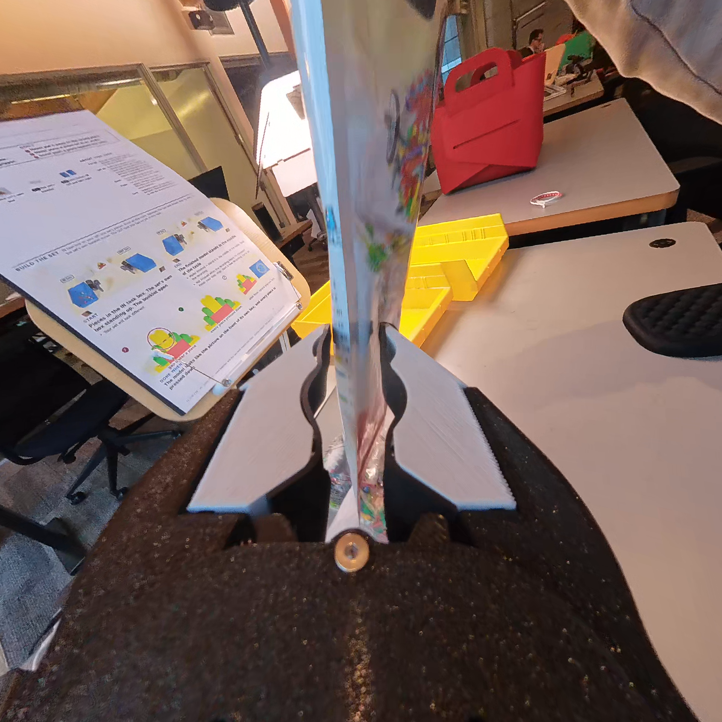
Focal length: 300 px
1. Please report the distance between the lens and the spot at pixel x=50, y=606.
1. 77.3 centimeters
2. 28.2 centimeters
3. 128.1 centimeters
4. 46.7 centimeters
3
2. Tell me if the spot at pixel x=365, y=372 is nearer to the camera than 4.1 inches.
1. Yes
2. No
2
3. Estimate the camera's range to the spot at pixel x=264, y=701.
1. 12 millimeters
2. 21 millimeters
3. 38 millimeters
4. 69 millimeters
3
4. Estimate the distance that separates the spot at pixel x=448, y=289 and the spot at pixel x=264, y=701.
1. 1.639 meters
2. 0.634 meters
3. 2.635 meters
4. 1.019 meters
2
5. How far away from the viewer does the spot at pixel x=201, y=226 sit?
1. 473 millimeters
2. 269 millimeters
1
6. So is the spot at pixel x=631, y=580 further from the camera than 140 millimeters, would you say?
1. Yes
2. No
1
